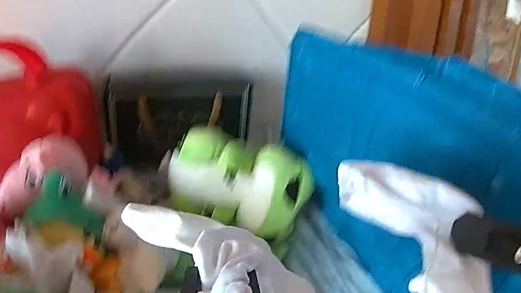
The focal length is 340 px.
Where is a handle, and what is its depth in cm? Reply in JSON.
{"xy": [32, 61], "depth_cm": 42.2}
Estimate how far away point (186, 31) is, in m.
0.678
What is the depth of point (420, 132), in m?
0.274
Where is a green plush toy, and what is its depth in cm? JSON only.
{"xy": [228, 183], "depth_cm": 44.7}
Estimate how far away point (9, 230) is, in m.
0.289
